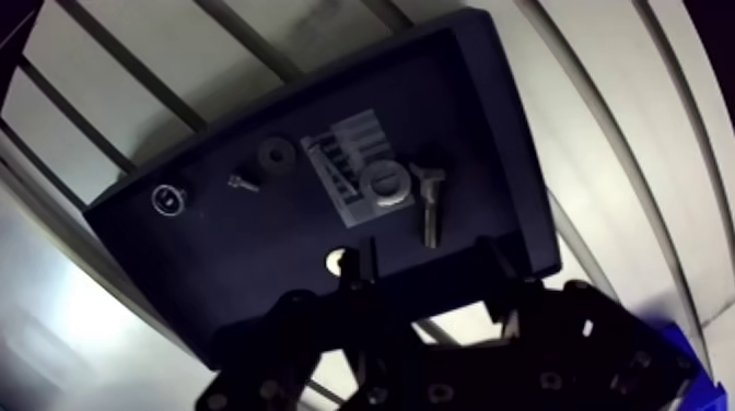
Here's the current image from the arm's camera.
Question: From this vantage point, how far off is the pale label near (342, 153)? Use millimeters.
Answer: 187 millimeters.

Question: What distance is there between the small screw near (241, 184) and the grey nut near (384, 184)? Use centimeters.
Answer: 6.6 centimeters.

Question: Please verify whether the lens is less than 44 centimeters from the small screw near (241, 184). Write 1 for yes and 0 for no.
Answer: 1

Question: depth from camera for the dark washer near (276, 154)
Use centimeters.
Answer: 18.9 centimeters.

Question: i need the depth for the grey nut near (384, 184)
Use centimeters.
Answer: 19.2 centimeters.

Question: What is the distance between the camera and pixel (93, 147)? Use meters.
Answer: 0.201 meters.

